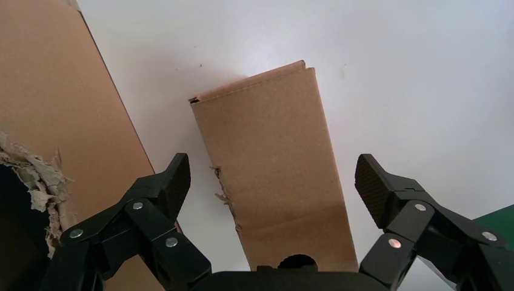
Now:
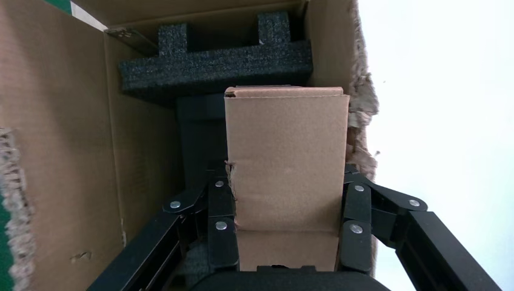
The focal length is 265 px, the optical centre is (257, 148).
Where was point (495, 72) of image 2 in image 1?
[320, 22]
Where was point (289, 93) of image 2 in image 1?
moved
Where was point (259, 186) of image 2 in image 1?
moved
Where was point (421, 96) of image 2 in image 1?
[248, 68]
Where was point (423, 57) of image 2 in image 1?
[237, 20]
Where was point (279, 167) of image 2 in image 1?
moved
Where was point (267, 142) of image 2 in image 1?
moved
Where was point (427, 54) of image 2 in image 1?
[239, 14]
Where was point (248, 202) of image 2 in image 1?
moved
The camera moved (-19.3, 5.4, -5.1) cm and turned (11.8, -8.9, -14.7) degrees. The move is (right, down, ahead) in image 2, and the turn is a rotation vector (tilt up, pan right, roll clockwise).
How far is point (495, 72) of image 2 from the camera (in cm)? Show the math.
Same point in image 1: (320, 22)
Lens distortion: small
Without the rotation = (320, 22) rotated by (-11.8, 8.9, 14.7) degrees = (383, 103)
Parallax in x = 383 − 495 = -112 px
Pixels from centre = 383 − 257 = 126 px
Depth = (focal length × move right − pixels from centre × move ahead) ÷ parallax = (265 × (-19.3) − 126 × (-5.1)) ÷ (-112) = (-5114.5 − (-642.6)) ÷ (-112) = -4471.9 ÷ (-112) = 39.9 cm
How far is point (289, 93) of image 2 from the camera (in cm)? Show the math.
Same point in image 1: it moved, so can't triangulate
Depth by eye ≈ 11.3 cm
